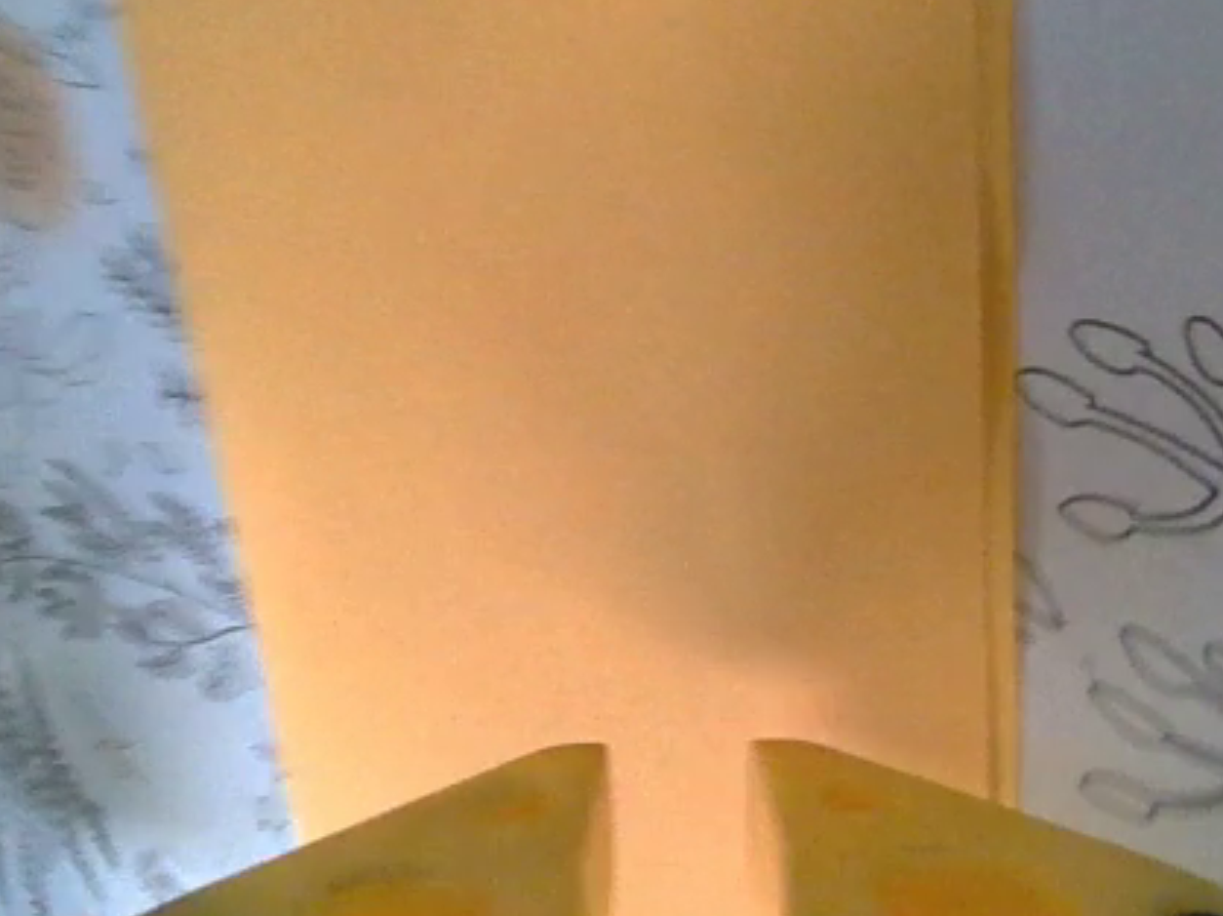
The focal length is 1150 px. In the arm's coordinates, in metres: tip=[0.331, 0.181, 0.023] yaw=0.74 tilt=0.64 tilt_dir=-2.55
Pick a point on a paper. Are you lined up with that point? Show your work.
Paper: at (574, 185)
Going straight down, the gripper lands at: (774, 709)
Error right in the picture ≈ -0.020 m
Error up in the picture ≈ 0.047 m
Picture right, in the arm's axes = (cos(yaw), sin(yaw)) = (cos(0.74), sin(0.74)) = (0.738, 0.674)
Picture up, in the arm's axes = (-sin(yaw), cos(yaw)) = (-0.674, 0.738)
Move = error right × picture right + error up × picture up = -0.020 × (0.738, 0.674) + 0.047 × (-0.674, 0.738) = (-0.046, 0.021) m
New position = tip + move = (0.331, 0.181) + (-0.046, 0.021) = (0.285, 0.202) m
Distance to move = √((-0.046)² + 0.021²) = 0.051 m
Lined up (within 0.02 m)? 0.051 ≥ 0.02, so no
